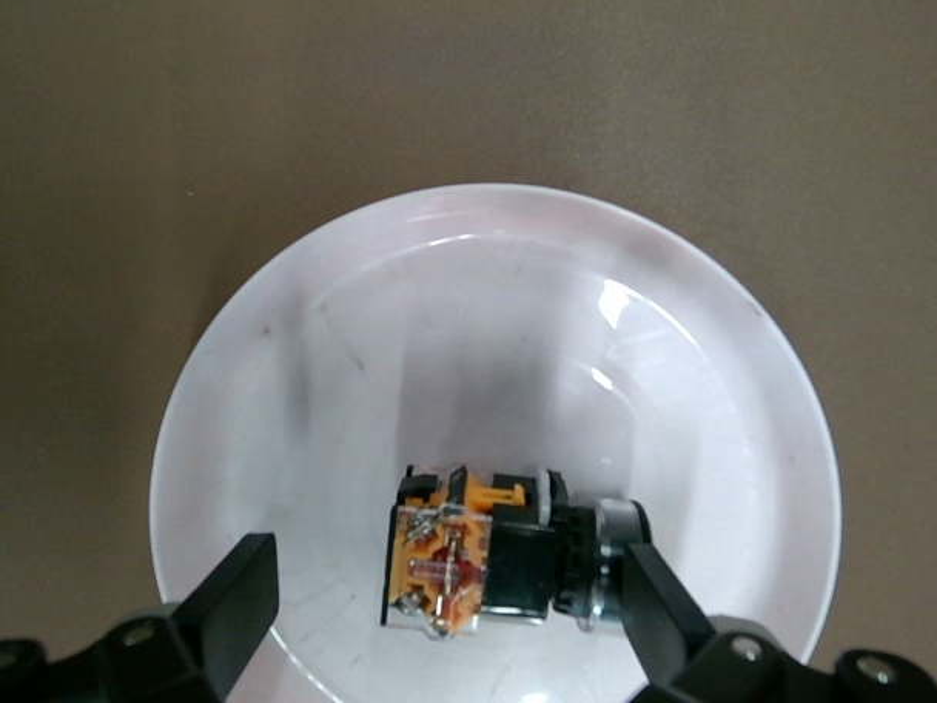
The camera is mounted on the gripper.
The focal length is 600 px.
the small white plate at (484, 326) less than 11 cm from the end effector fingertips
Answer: Yes.
